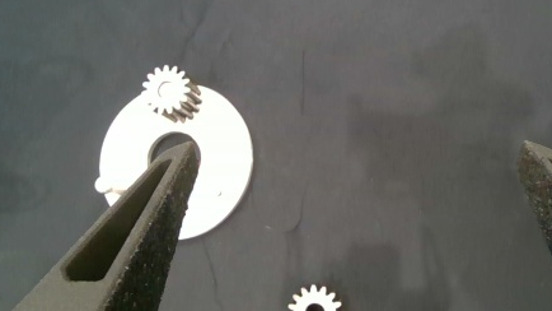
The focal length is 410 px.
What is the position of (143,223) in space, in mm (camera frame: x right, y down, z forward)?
(-29, 15, 94)

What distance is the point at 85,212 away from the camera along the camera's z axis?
15.27 inches

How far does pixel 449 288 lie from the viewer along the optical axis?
309mm

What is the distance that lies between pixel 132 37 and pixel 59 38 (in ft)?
0.254

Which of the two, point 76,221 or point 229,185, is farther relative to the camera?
point 76,221

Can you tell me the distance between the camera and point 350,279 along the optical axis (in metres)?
0.327

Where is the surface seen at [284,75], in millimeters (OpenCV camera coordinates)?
(8, -71, 373)

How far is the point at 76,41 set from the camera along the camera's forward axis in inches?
16.77

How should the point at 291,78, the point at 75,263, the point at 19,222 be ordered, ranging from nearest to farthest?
the point at 75,263 < the point at 291,78 < the point at 19,222

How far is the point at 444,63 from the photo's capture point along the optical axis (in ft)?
1.131

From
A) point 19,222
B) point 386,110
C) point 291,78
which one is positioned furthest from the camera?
point 19,222

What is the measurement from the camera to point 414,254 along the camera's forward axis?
32.0 centimetres

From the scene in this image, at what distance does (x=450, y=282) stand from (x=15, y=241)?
384 millimetres

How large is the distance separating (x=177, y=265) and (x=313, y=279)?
118mm

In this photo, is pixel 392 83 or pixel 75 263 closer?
pixel 75 263

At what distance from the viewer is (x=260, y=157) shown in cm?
36.3

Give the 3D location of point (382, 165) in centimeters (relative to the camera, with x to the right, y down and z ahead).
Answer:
(8.9, 0.8, 33.9)

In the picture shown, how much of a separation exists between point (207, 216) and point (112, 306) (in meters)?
0.283

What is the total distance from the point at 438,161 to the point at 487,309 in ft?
0.402

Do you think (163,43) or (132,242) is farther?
(163,43)

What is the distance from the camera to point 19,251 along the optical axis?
1.293ft

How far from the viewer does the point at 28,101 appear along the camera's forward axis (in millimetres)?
424

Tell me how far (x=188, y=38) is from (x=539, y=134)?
320mm
